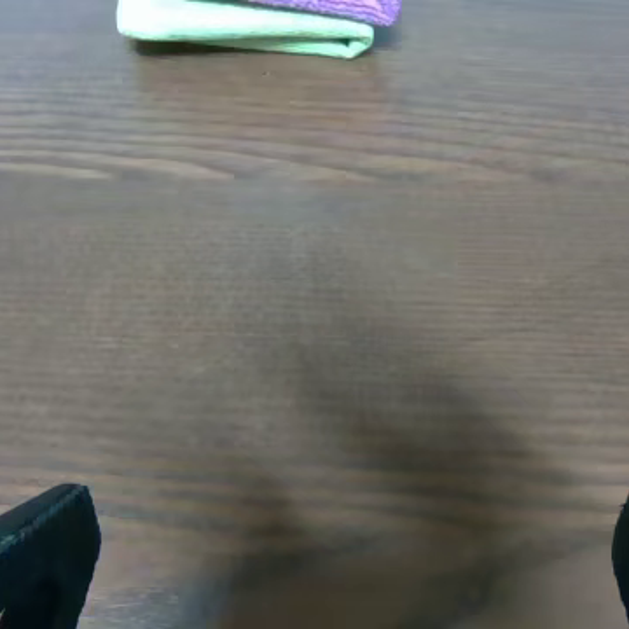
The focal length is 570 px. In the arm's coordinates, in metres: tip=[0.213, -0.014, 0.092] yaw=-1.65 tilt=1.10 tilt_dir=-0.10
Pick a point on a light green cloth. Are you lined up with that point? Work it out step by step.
Light green cloth: pixel (297, 35)
Going straight down, the gripper lands at: (330, 617)
Error right in the image ≈ -0.029 m
Error up in the image ≈ 0.321 m
Image right, in the arm's axes = (cos(yaw), sin(yaw)) = (cos(-1.65), sin(-1.65)) = (-0.079, -0.997)
Image up, in the arm's axes = (-sin(yaw), cos(yaw)) = (0.997, -0.079)
Move = error right × image right + error up × image up = -0.029 × (-0.079, -0.997) + 0.321 × (0.997, -0.079) = (0.322, 0.004) m
New position = tip + move = (0.213, -0.014) + (0.322, 0.004) = (0.535, -0.010) m
Distance to move = √(0.322² + 0.004²) = 0.322 m
Lined up (within 0.02 m)? 0.322 ≥ 0.02, so no
